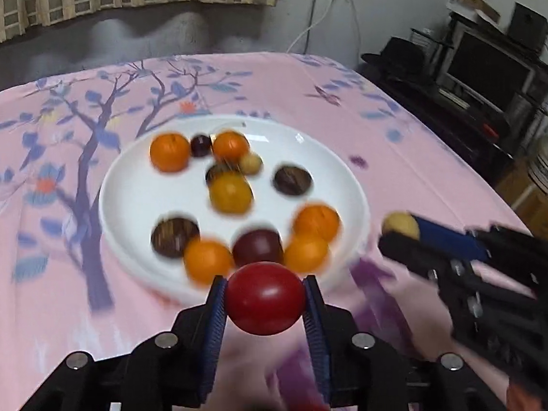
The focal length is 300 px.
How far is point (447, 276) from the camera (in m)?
0.118
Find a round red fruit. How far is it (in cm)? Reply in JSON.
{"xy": [265, 299], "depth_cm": 10.3}
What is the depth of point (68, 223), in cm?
25.0
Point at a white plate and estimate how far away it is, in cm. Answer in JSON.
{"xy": [122, 194], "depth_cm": 26.4}
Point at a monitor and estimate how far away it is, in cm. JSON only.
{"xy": [490, 73], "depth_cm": 98.6}
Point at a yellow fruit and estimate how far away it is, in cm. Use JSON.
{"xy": [229, 194], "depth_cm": 26.6}
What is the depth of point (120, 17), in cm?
72.1
